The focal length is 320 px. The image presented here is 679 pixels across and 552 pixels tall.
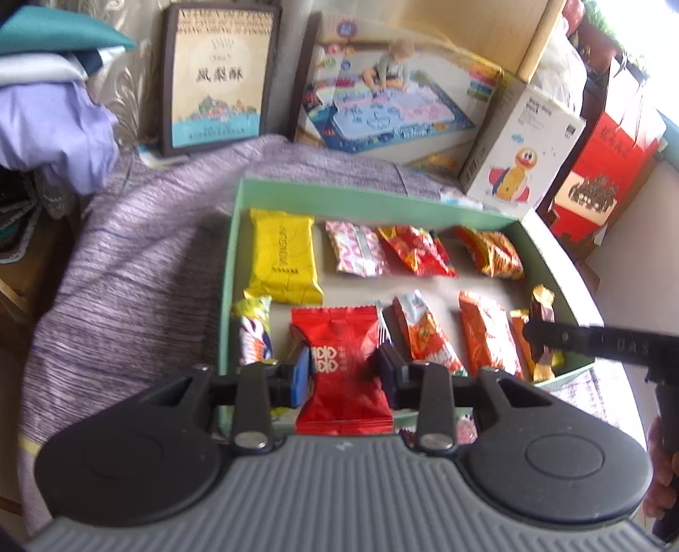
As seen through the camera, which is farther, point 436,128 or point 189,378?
point 436,128

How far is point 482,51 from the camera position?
0.413 metres

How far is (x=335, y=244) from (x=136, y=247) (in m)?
0.208

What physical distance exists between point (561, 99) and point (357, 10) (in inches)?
20.48

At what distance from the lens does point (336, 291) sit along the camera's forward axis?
0.304 meters

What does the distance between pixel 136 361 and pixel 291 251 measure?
0.574 feet

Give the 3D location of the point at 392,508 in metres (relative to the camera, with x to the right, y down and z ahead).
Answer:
(0.008, 0.040, 0.042)

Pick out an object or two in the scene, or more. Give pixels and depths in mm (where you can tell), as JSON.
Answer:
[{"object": "red carton", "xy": [603, 157], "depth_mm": 711}, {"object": "pink-white packet", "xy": [359, 249], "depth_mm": 336}, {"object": "orange packet", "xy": [488, 336], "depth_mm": 290}, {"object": "red packet", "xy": [344, 382], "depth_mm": 139}, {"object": "yellow packet", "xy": [282, 257], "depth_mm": 291}, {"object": "shallow green box", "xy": [231, 263]}]

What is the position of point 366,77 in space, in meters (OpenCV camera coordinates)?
(0.037, -0.291, 0.408)

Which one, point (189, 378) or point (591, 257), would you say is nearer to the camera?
point (189, 378)

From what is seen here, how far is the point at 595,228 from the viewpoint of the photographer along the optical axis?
0.935 metres

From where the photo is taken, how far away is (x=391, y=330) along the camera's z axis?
0.288 m

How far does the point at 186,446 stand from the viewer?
53 mm

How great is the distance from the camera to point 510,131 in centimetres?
41.6

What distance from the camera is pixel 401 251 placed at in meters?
0.334

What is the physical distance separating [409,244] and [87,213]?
395 millimetres

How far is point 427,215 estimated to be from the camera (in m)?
0.375

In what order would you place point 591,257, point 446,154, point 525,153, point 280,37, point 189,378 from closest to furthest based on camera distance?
point 189,378 → point 280,37 → point 525,153 → point 446,154 → point 591,257
